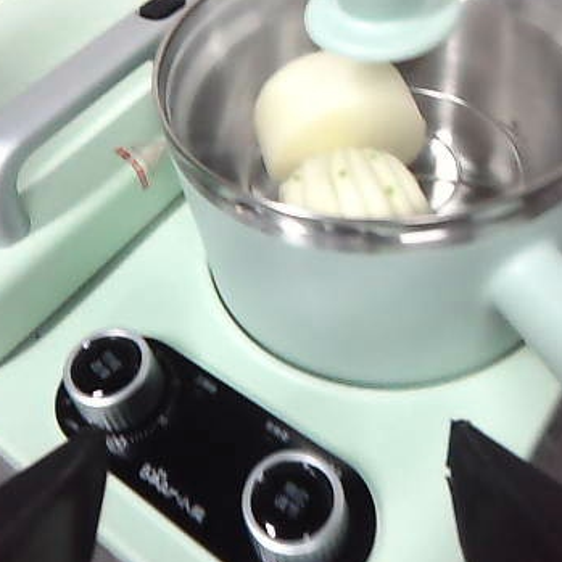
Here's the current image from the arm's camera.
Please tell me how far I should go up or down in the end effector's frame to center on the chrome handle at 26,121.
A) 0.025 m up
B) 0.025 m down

A) 0.025 m up

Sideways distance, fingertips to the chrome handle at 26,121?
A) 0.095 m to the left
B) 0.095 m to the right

A) 0.095 m to the left

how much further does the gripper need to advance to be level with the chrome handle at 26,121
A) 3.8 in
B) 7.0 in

B) 7.0 in

